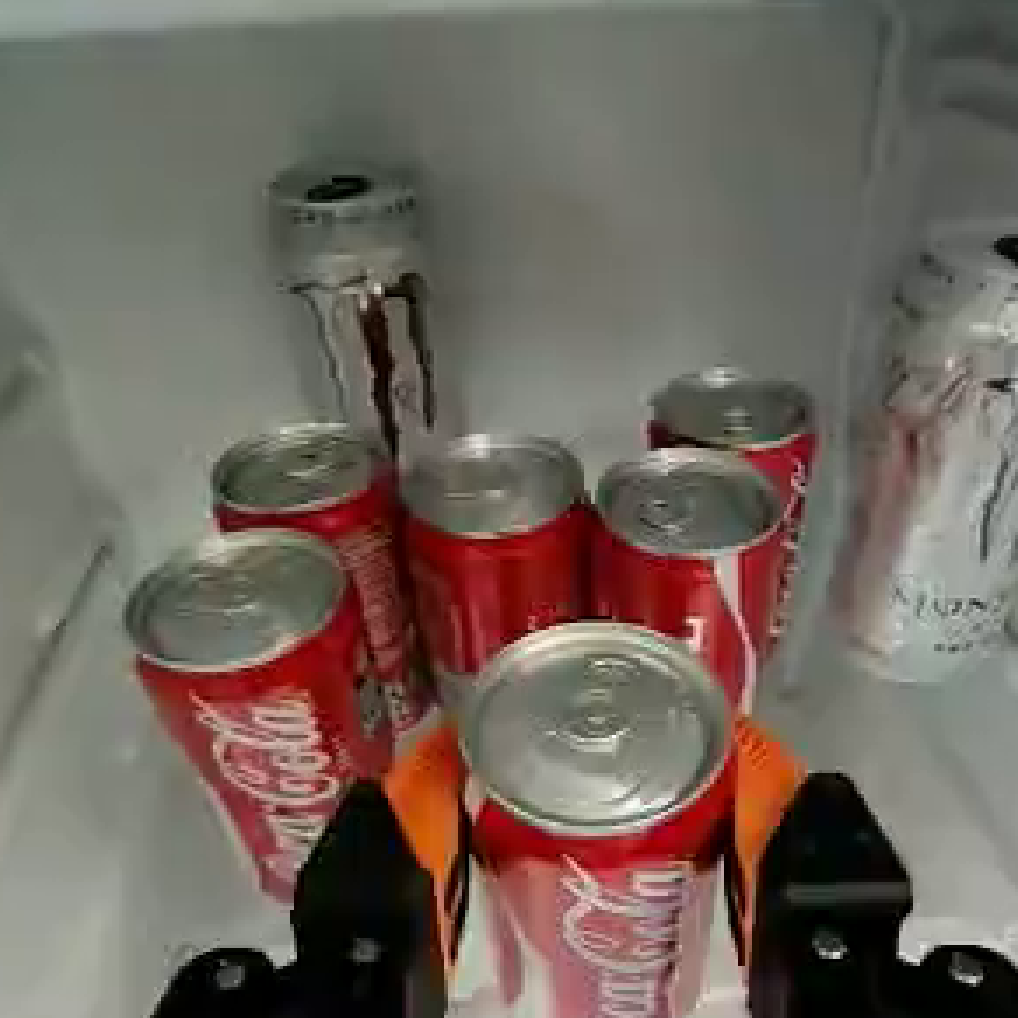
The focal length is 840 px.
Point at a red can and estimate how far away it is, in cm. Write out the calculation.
Position in the image: (257, 676)
Edges: (186, 750), (367, 660)
Size in the image = √((367 - 186)² + (750 - 660)²) = 202 px
Physical size ≈ 4.9 cm
Depth = focal length × physical size / size in the image = 840 × 4.9 / 202 = 20.4 cm
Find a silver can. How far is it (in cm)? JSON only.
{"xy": [1012, 302], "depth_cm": 22.6}
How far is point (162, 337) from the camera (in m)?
0.36
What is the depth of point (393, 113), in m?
0.32
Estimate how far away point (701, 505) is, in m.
0.23
